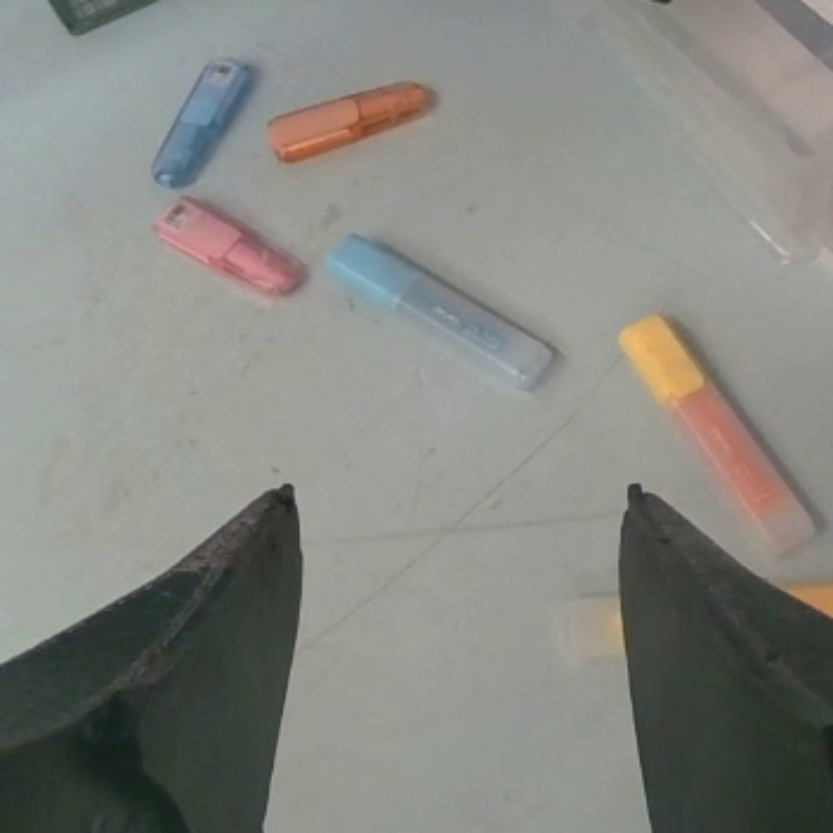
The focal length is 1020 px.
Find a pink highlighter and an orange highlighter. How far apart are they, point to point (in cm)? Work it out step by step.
Pink highlighter: at (199, 232), depth ≈ 50.5 cm
Orange highlighter: at (685, 392), depth ≈ 42.3 cm
Gap in the image plane ≈ 23.7 cm
Depth gap = 50.5 − 42.3 = 8.2 cm
Straight-line distance = √(gap in the image plane² + depth gap²) = √(23.7² + 8.2²) = 25.1 cm
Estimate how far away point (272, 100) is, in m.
0.559
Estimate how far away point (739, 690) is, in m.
0.085
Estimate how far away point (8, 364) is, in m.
0.500
